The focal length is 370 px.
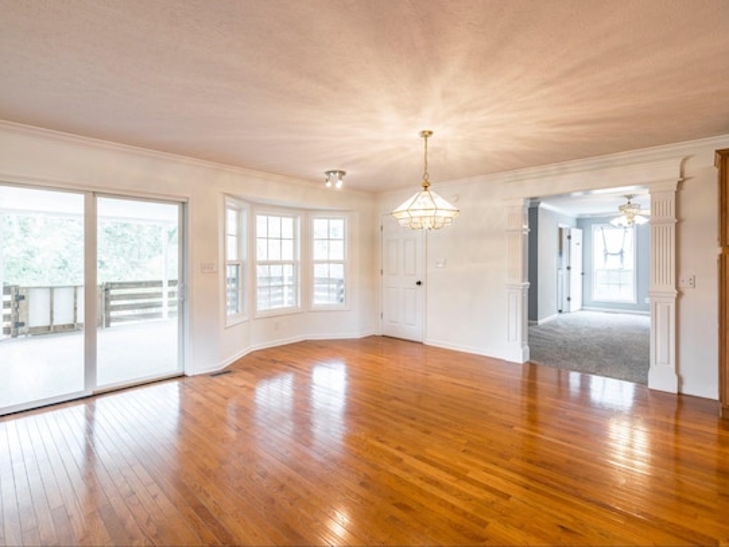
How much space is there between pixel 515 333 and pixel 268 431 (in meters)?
3.45

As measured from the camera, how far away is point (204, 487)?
218 centimetres

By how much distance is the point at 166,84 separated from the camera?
243 cm

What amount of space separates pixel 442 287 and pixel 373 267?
1.37 metres

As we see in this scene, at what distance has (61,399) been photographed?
3449 millimetres

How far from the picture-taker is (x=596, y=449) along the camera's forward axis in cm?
271

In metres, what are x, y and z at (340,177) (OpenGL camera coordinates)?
(-0.32, 1.26, -4.89)

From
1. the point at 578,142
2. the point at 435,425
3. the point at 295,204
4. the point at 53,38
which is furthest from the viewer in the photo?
the point at 295,204

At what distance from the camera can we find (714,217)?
3711 millimetres

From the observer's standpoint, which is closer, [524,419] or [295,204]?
[524,419]

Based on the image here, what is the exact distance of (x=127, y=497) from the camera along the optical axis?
2062mm

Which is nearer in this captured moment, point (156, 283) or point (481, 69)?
point (481, 69)

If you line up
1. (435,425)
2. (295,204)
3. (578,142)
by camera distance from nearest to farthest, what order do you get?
(435,425) → (578,142) → (295,204)

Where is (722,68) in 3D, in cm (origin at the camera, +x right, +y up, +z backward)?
(216, 124, -233)

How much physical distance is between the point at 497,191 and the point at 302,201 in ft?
9.10

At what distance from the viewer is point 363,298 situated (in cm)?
648

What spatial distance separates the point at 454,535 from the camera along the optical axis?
1.84 metres

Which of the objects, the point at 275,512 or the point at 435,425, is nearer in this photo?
the point at 275,512

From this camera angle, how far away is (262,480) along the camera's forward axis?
2.27m

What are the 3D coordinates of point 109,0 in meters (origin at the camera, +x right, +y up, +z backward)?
(-1.15, 1.24, -1.66)

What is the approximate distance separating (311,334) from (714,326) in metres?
4.95

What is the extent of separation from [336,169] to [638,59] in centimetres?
316

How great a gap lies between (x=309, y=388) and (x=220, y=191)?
260 cm
